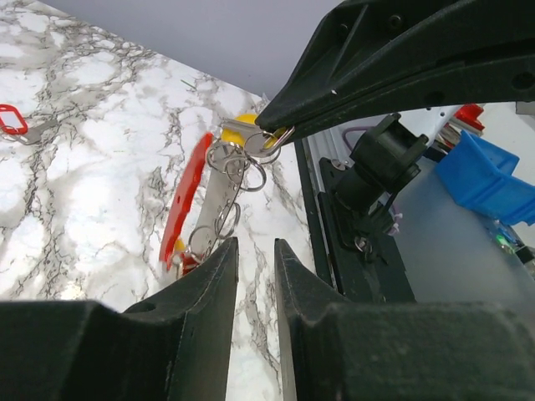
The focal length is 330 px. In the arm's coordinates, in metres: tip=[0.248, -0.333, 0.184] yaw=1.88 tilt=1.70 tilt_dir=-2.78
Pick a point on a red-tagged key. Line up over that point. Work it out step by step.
Red-tagged key: at (13, 124)
Where the gripper would land: (171, 375)
Offset right in the picture ≈ -0.215 m
Offset up in the picture ≈ 0.208 m
Picture right, in the arm's axes = (cos(yaw), sin(yaw)) = (cos(1.88), sin(1.88)) = (-0.304, 0.953)
Picture up, in the arm's axes = (-sin(yaw), cos(yaw)) = (-0.953, -0.304)
Move = offset right × picture right + offset up × picture up = -0.215 × (-0.304, 0.953) + 0.208 × (-0.953, -0.304) = (-0.133, -0.268) m
New position = tip + move = (0.248, -0.333) + (-0.133, -0.268) = (0.115, -0.601) m
Distance to move = √((-0.133)² + (-0.268)²) = 0.299 m
Already lined up (within 0.02 m)? 0.299 ≥ 0.02, so no
